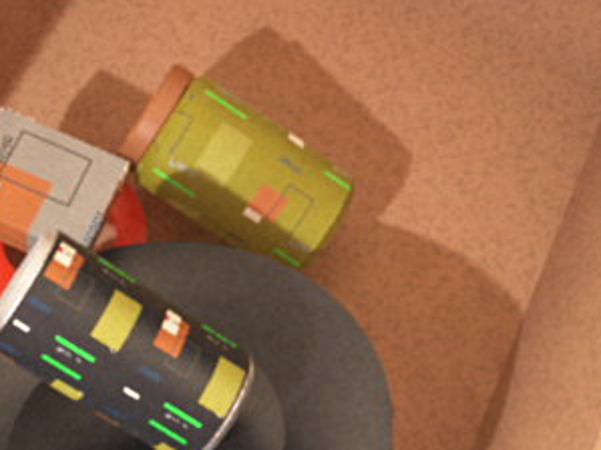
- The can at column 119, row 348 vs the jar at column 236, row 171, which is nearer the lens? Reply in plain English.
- Going with the can.
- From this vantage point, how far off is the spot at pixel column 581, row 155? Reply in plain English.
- The depth is 0.730 m.
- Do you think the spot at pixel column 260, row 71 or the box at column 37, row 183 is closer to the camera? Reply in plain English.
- The box at column 37, row 183 is nearer the lens.
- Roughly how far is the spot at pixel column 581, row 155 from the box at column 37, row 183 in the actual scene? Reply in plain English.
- About 0.389 m apart.
